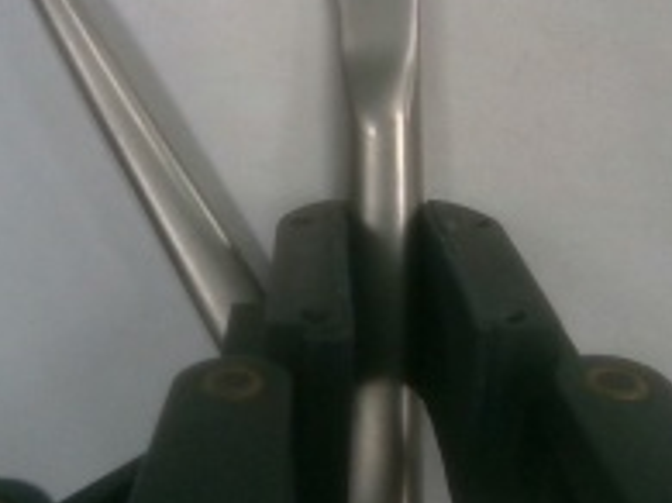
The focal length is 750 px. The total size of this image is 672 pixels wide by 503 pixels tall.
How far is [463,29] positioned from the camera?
0.351ft

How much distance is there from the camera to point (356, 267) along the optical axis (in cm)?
9.2

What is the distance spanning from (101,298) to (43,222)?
0.014 metres

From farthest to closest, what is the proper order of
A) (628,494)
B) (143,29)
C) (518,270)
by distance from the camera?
(143,29) → (518,270) → (628,494)

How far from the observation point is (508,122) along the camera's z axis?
109 mm

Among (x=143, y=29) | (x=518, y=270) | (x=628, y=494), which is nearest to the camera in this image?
(x=628, y=494)

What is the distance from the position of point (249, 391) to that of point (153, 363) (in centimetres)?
4.7

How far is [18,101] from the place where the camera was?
107mm

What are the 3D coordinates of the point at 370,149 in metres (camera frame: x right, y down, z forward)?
(0.004, -0.013, 0.097)

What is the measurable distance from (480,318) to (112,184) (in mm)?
61

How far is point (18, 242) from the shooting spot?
4.30 inches

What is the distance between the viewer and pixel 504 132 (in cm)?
10.9

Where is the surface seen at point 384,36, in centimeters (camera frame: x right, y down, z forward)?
(0.7, -3.1, 10.6)

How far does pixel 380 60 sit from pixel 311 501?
0.202ft

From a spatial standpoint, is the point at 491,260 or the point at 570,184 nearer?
the point at 491,260

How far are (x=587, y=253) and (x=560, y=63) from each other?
0.028 m

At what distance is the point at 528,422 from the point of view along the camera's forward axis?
0.244ft

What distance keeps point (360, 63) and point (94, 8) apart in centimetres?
3.9

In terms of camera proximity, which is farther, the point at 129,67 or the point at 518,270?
the point at 129,67

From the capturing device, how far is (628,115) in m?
0.109

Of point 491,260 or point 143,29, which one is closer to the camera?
point 491,260

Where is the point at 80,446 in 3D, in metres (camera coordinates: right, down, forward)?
(-0.039, 0.029, 0.113)

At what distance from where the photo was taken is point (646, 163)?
0.110 meters
